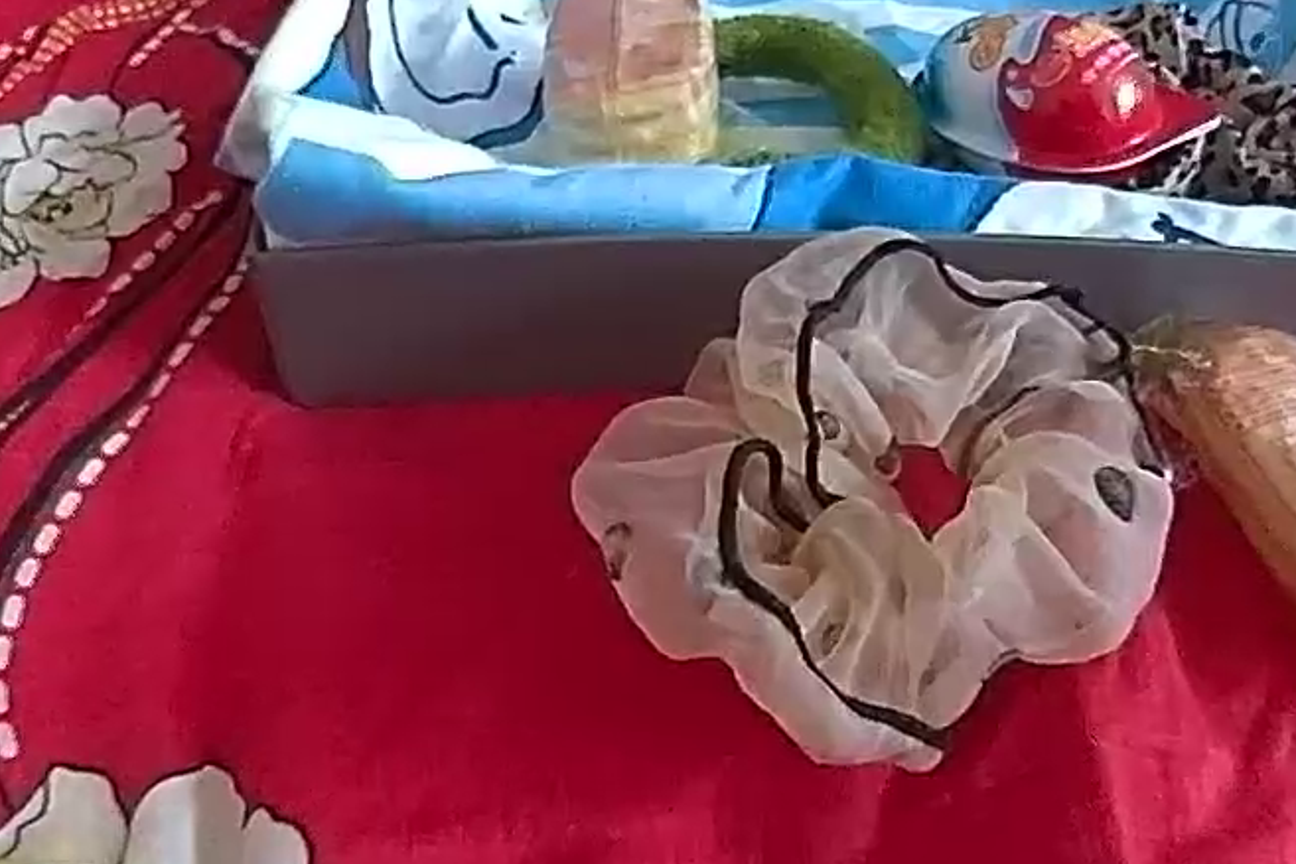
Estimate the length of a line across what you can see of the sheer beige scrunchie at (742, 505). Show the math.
Real size ≈ 7.0 cm
Opposite edges: (732, 340), (1060, 663)
Apparent size = √((1060 − 732)² + (663 − 340)²) = 460 px
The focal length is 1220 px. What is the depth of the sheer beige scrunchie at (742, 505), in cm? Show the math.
Distance = focal length × real size ÷ apparent size = 1220 × 7.0 ÷ 460 = 18.6 cm
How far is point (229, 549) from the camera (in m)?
0.207
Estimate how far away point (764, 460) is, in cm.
17.9
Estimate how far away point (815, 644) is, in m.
0.164
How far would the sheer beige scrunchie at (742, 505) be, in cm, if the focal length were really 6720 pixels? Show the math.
Distance = focal length × real size ÷ apparent size = 6720 × 7.0 ÷ 460 = 102.3 cm
